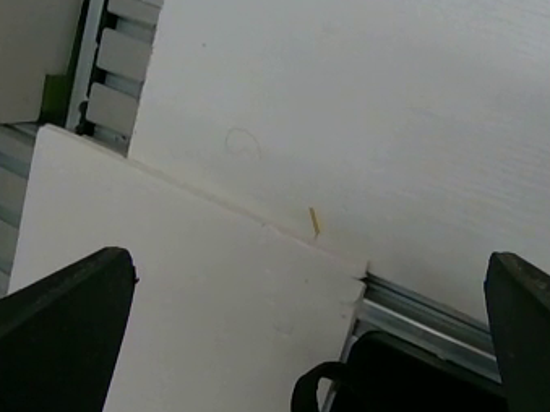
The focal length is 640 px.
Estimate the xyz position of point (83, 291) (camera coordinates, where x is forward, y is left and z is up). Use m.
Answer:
(0.127, 0.037, -0.016)

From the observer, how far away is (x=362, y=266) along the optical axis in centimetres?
27.1

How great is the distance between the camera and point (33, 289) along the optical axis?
11.9cm

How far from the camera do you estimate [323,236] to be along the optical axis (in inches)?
11.09

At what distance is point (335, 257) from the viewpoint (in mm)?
275

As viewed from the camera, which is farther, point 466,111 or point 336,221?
point 336,221

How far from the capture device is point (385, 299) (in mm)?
274

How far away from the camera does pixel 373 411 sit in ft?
0.915

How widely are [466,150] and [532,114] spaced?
2.9 cm

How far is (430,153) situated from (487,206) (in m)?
0.031

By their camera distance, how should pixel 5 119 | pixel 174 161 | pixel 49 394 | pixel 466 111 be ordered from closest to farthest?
pixel 49 394 < pixel 466 111 < pixel 174 161 < pixel 5 119

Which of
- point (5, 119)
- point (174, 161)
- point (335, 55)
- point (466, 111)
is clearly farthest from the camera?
point (5, 119)

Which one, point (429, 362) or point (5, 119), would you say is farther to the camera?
point (5, 119)

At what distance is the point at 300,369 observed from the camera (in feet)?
0.960

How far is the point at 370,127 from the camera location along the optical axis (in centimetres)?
26.2

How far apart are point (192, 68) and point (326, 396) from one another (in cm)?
16.1

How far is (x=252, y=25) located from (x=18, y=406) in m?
0.210

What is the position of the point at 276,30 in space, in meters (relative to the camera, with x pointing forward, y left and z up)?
(0.274, -0.001, 0.076)

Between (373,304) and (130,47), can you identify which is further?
(130,47)

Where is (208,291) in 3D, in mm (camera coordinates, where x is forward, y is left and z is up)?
(307, 31, -40)

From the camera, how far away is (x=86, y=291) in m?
0.129

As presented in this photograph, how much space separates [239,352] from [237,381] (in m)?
0.015

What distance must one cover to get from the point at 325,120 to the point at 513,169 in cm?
8.1
